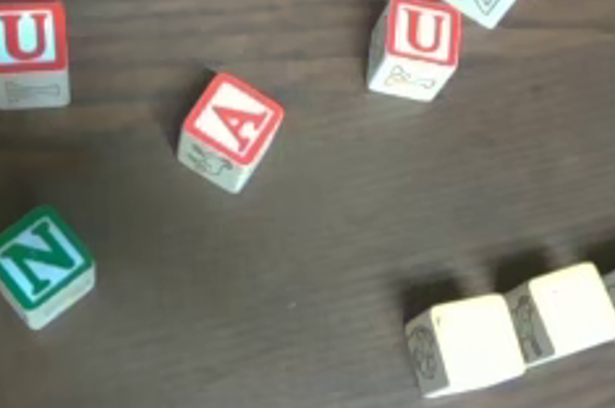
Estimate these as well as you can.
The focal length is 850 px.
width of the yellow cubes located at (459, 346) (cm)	3.8
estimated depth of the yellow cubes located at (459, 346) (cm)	30.0
